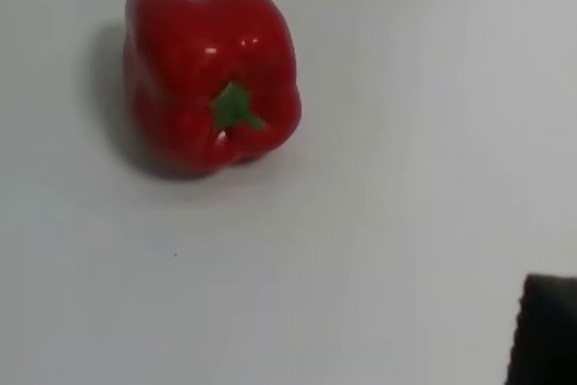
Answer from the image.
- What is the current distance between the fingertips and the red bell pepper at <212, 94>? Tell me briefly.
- The distance separating the red bell pepper at <212, 94> from the fingertips is 0.318 meters.
